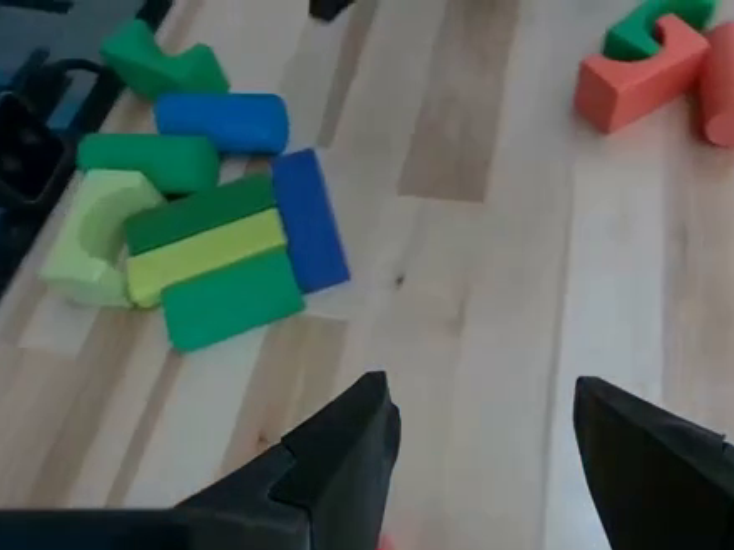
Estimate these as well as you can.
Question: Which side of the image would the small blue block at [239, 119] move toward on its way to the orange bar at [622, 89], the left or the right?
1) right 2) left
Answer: 1

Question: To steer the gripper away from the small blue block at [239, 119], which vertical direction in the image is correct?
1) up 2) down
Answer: 2

